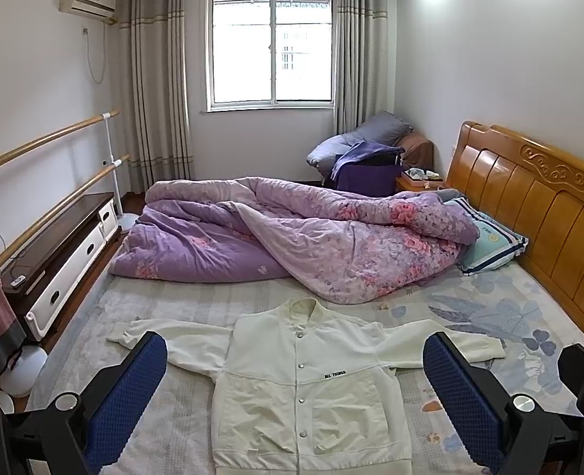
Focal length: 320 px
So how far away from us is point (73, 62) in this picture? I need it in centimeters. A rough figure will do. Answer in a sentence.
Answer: The estimated depth of point (73, 62) from the camera is 210 centimeters.
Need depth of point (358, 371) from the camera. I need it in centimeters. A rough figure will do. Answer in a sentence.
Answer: Relative to the camera, point (358, 371) sits at a depth of 88 centimeters.
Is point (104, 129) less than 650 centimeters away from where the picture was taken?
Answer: Yes
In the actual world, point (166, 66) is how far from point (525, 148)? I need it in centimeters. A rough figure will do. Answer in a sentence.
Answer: Between point (166, 66) and point (525, 148), the distance is 332 centimeters.
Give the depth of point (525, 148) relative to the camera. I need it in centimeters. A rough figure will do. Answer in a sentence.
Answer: Along the camera's viewing axis, point (525, 148) is 133 centimeters out.
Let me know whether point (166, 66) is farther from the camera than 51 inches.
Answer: Yes
